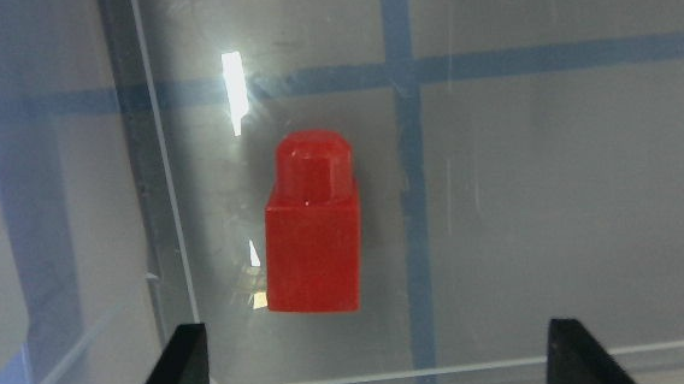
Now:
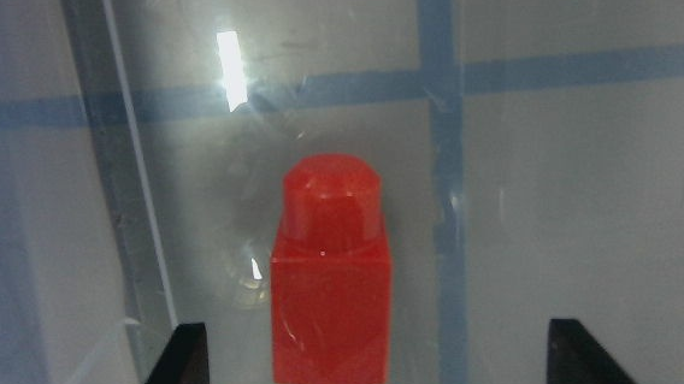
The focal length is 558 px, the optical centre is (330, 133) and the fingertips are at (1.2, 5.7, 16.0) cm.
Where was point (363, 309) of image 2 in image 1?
[338, 247]
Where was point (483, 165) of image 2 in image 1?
[440, 142]
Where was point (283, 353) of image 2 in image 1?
[277, 285]
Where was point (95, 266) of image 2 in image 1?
[124, 227]
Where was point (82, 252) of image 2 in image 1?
[114, 214]
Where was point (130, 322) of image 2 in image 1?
[151, 276]
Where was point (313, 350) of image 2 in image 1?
[300, 282]
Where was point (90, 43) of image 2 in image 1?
[122, 45]
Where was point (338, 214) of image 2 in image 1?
[318, 172]
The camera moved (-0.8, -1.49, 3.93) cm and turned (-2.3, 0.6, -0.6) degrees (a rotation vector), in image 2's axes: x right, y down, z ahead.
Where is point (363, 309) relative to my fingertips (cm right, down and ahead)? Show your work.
Match in image 1: (338, 247)
Lens distortion: small
Without the rotation = (338, 247) rotated by (2.3, -0.6, 0.6) degrees = (331, 224)
Parallax in y = 224 - 309 = -85 px
Pixels from centre = 224 - 133 = 91 px
Depth = (focal length · move down - pixels from centre · move ahead) / parallax = (558 · (-1.49) - 91 · 3.93) / (-85) = (-831.42 - 357.63) / (-85) = -1189.05 / (-85) = 14.0 cm
Right of the camera = (x - centre x) · depth / focal length = (363 - 330) · 14.0 / 558 = 0.8 cm
Down from the camera = (y - centre y) · depth / focal length = (309 - 133) · 14.0 / 558 = 4.4 cm
From the fingertips = (right, down, depth) - fingertips = (0.8, 4.4, 14.0) - (1.2, 5.7, 16.0) = (-0.4, -1.3, -2.0) cm
Would the fingertips close on that exact spot? maybe
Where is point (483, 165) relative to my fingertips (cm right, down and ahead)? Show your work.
Match in image 1: (440, 142)
Lens distortion: small
Without the rotation = (440, 142) rotated by (2.3, -0.6, 0.6) degrees = (434, 121)
Parallax in x = 434 - 483 = -49 px
Pixels from centre = 434 - 330 = 104 px
Depth = (focal length · move right - pixels from centre · move ahead) / parallax = (558 · (-0.8) - 104 · 3.93) / (-49) = (-446.4 - 408.72) / (-49) = -855.12 / (-49) = 17.5 cm
Right of the camera = (x - centre x) · depth / focal length = (483 - 330) · 17.5 / 558 = 4.8 cm
Down from the camera = (y - centre y) · depth / focal length = (165 - 133) · 17.5 / 558 = 1.0 cm
From the fingertips = (right, down, depth) - fingertips = (4.8, 1.0, 17.5) - (1.2, 5.7, 16.0) = (3.6, -4.7, 1.5) cm
Would the fingertips close on that exact spot? no
